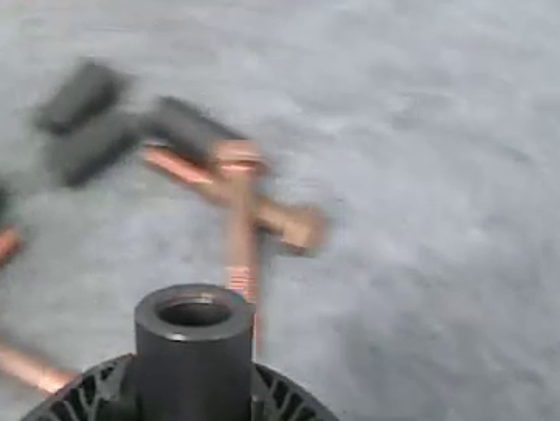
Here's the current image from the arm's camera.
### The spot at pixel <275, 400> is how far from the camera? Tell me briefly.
Depth: 121 mm.

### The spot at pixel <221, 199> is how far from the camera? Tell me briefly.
Depth: 260 mm.

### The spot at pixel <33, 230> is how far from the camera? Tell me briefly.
Depth: 261 mm.

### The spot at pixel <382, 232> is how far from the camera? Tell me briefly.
Depth: 261 mm.

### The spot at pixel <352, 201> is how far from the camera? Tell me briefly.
Depth: 268 mm.

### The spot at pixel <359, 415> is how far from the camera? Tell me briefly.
Depth: 227 mm.

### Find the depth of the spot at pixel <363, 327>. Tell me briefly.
The spot at pixel <363, 327> sits about 243 mm away.

